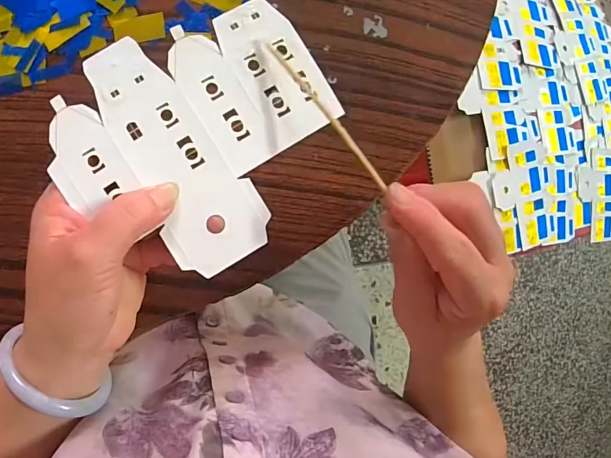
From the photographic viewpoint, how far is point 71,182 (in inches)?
8.01

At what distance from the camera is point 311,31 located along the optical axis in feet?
0.964

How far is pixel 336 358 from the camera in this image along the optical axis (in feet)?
1.374

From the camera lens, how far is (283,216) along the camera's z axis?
0.299 metres

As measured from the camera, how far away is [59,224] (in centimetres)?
19.9

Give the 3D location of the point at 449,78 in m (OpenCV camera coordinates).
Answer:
(0.113, -0.112, 0.314)

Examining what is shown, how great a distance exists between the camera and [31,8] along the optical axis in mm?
257

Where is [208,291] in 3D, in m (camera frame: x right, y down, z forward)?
(-0.065, 0.042, 0.293)

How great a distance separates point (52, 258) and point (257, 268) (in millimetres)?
141

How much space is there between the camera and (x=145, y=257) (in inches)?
10.05

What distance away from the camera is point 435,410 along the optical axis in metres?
0.329

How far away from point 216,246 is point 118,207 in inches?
2.28

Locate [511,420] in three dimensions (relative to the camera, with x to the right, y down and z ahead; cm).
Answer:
(67.1, 56.5, 119.2)

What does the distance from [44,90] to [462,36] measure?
0.316 m

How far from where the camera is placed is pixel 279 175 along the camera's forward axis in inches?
11.76
